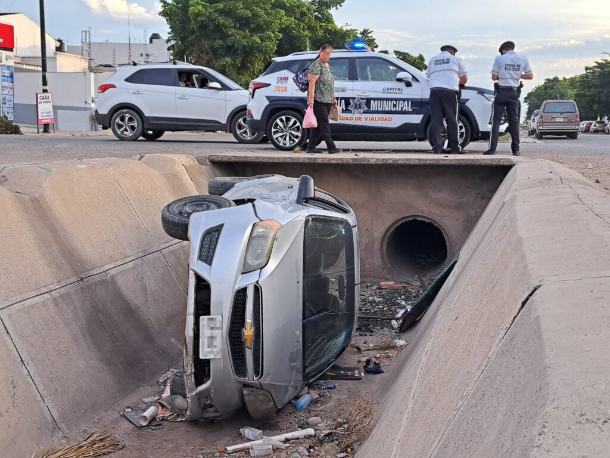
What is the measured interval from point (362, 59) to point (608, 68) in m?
67.2

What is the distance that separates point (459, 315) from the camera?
3316 mm

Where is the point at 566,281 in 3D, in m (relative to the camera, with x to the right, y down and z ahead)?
(0.92, 0.18, 2.25)

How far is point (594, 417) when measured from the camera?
4.59 feet

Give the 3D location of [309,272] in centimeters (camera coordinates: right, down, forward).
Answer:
(4, 36, 531)

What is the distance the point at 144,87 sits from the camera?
1462 centimetres

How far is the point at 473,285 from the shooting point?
365cm

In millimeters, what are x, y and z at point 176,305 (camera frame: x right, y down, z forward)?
(-1448, 856, 7191)

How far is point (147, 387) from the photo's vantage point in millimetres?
5891

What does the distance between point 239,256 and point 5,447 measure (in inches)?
79.0

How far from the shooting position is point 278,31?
123 feet

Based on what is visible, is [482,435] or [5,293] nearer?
[482,435]

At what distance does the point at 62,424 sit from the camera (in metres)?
4.79

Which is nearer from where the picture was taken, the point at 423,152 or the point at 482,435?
the point at 482,435

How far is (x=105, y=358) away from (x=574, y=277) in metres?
4.41

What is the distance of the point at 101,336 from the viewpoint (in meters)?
5.71

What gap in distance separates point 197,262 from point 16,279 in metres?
1.50

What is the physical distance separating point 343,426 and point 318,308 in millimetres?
995

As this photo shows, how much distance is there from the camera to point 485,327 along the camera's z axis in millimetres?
2475

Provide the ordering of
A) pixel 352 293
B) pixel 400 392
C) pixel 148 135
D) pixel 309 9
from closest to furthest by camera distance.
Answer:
pixel 400 392
pixel 352 293
pixel 148 135
pixel 309 9

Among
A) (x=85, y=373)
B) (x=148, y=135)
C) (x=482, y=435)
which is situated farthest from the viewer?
(x=148, y=135)

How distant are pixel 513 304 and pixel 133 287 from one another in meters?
4.90

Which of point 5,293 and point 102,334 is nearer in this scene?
point 5,293
